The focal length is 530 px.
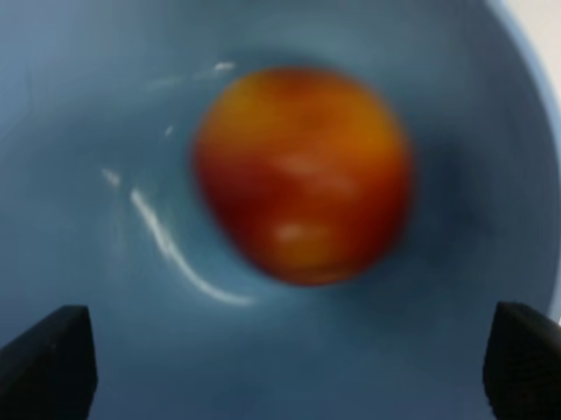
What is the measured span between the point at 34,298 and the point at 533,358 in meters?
0.19

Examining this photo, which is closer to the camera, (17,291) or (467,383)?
(467,383)

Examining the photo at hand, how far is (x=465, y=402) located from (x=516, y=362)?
3.7 centimetres

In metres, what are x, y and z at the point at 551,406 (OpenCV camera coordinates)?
(0.050, 0.035, 0.097)

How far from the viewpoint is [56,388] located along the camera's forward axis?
0.10 metres

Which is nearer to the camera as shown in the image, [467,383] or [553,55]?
[467,383]

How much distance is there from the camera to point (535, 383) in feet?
0.33

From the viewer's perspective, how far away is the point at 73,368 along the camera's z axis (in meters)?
0.11

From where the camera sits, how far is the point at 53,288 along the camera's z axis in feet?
0.73

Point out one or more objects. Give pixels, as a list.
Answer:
- pomegranate (302, 175)

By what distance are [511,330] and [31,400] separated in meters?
0.09

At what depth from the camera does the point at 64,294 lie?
22.2 cm

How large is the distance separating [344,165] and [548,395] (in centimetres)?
9.8

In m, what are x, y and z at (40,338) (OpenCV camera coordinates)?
(-0.044, 0.023, 0.099)

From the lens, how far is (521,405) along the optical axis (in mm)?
107

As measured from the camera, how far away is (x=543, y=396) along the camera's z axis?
0.10 metres

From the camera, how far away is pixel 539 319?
4.24 inches
